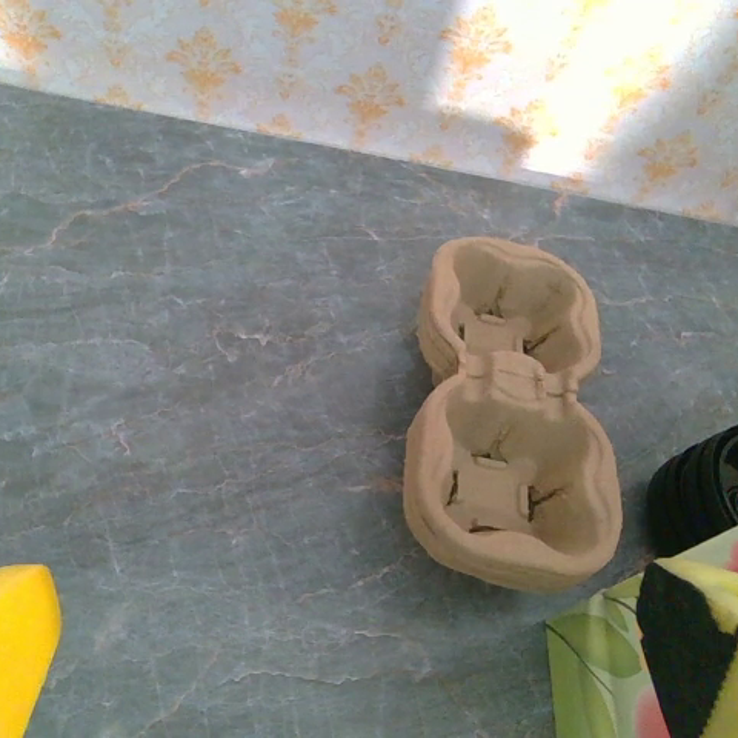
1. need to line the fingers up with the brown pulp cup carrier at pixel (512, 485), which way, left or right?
right
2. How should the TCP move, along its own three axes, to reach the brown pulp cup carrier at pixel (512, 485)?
right: 9.6 cm, then down: 13.5 cm, then forward: 21.2 cm
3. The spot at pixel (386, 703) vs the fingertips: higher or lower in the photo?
lower
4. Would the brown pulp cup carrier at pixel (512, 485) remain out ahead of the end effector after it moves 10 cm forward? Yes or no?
yes
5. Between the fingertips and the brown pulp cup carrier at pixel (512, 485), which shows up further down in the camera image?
the fingertips
